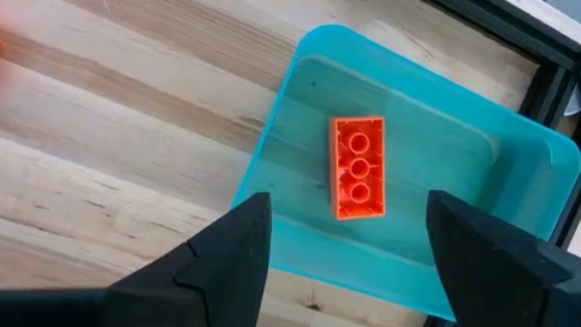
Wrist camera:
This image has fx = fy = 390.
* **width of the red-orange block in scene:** 35 mm
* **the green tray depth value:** 263 mm
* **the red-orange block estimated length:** 65 mm
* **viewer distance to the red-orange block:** 256 mm
